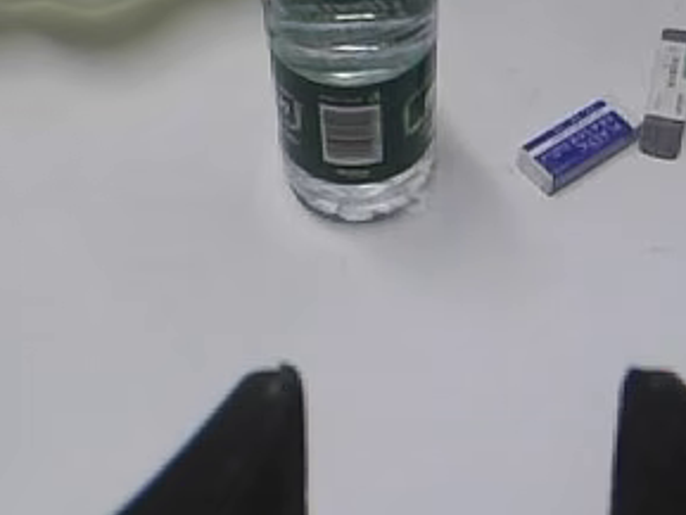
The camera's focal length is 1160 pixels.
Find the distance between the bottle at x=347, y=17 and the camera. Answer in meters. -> That's 0.36 meters.
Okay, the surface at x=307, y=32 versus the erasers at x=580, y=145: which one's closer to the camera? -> The surface at x=307, y=32 is closest.
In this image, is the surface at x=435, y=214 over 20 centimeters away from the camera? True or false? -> true
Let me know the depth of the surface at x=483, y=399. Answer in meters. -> Roughly 0.40 meters from the viewpoint.
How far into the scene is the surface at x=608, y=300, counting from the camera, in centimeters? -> 42 centimeters or so.
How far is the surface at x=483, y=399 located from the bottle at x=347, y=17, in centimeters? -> Just about 14 centimeters.
